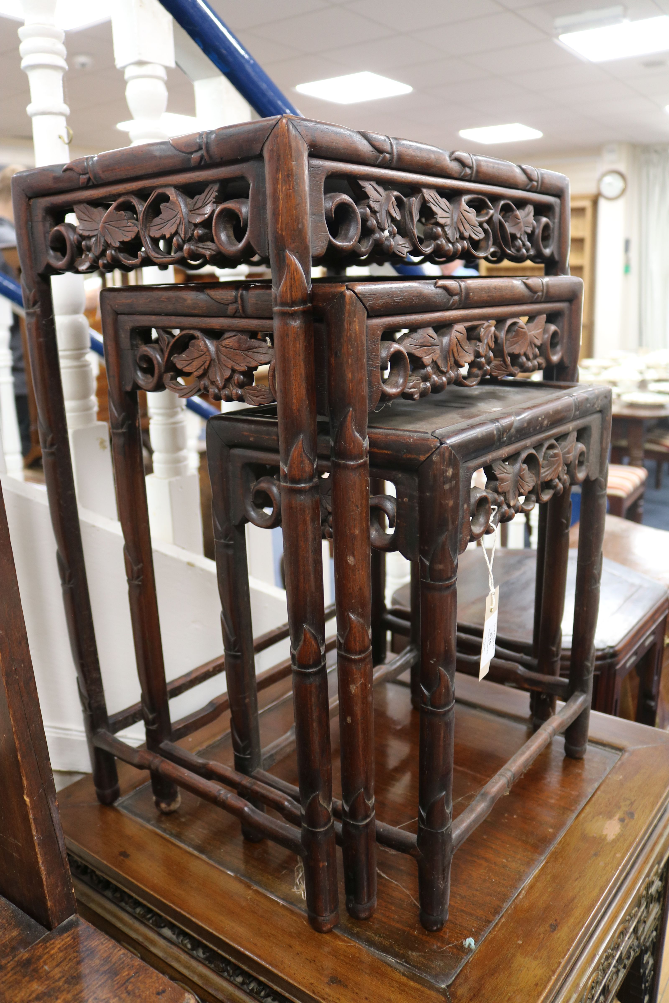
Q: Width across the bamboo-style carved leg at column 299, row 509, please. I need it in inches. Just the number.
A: 1.2
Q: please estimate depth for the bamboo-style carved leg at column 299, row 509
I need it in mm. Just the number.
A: 865
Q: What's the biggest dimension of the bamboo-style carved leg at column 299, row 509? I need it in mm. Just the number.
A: 662
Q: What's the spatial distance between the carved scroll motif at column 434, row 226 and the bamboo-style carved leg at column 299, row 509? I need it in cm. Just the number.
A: 29.0
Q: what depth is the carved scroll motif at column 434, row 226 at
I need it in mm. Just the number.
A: 946
